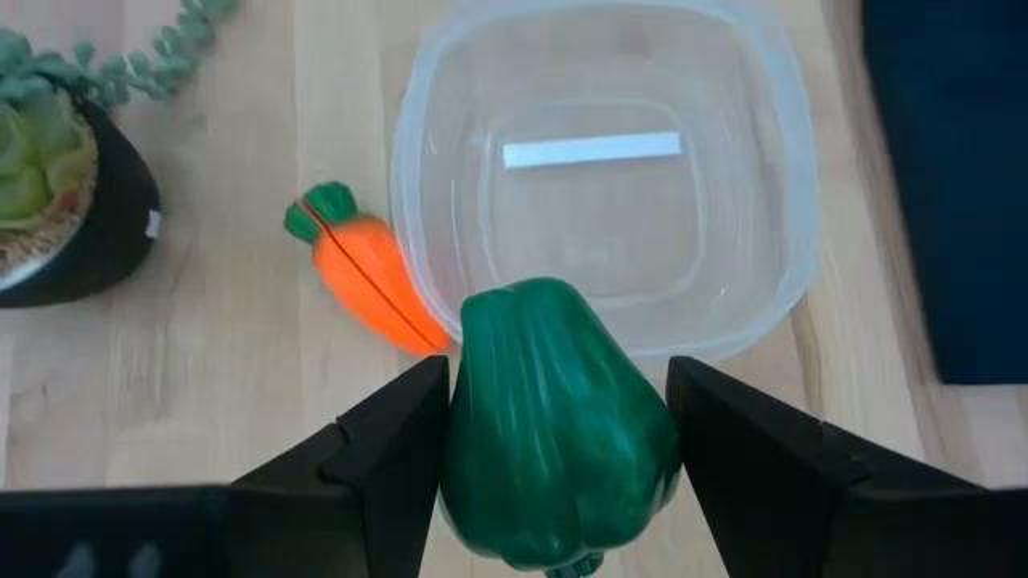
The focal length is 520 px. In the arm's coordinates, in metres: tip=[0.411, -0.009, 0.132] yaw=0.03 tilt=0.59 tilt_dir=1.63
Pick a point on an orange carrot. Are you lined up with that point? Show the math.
Orange carrot: at (367, 273)
Going straight down, the gripper lands at: (566, 384)
Gap right in the picture ≈ -0.075 m
Gap up in the picture ≈ 0.053 m
Picture right, in the arm's axes = (cos(yaw), sin(yaw)) = (cos(0.03), sin(0.03)) = (1.000, 0.030)
Picture up, in the arm's axes = (-sin(yaw), cos(yaw)) = (-0.030, 1.000)
Move = gap right × picture right + gap up × picture up = -0.075 × (1.000, 0.030) + 0.053 × (-0.030, 1.000) = (-0.077, 0.051) m
New position = tip + move = (0.411, -0.009) + (-0.077, 0.051) = (0.334, 0.042) m
Distance to move = √((-0.077)² + 0.051²) = 0.092 m
Lined up (within 0.02 m)? 0.092 ≥ 0.02, so no
